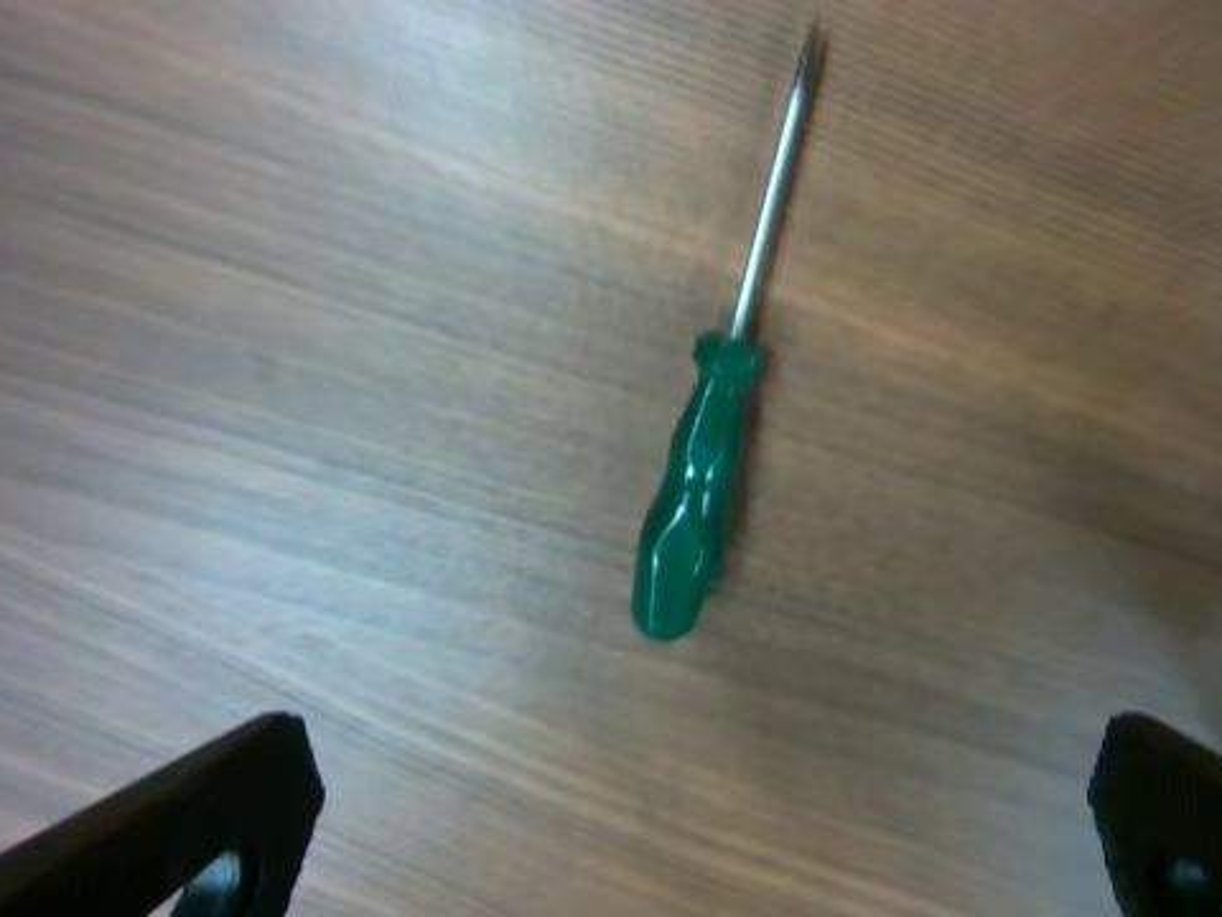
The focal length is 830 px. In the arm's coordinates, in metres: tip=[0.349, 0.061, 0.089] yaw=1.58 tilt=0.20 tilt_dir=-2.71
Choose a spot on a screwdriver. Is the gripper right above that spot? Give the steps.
Screwdriver: at (686, 523)
Going straight down, the gripper lands at: (746, 483)
Error right in the picture ≈ -0.013 m
Error up in the picture ≈ -0.005 m
Picture right, in the arm's axes = (cos(yaw), sin(yaw)) = (cos(1.58), sin(1.58)) = (-0.009, 1.000)
Picture up, in the arm's axes = (-sin(yaw), cos(yaw)) = (-1.000, -0.009)
Move = error right × picture right + error up × picture up = -0.013 × (-0.009, 1.000) + (-0.005) × (-1.000, -0.009) = (0.005, -0.013) m
New position = tip + move = (0.349, 0.061) + (0.005, -0.013) = (0.354, 0.048) m
Length of the move = √(0.005² + (-0.013)²) = 0.014 m
Lined up (within 0.02 m)? 0.014 < 0.02, so yes
